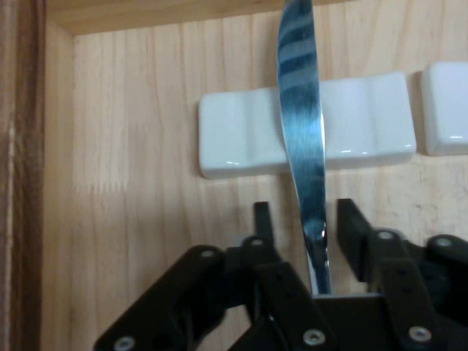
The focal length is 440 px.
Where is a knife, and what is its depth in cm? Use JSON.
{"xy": [297, 69], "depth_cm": 21.3}
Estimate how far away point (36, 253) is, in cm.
14.7
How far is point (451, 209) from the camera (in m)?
0.216
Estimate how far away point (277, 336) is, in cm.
10.2
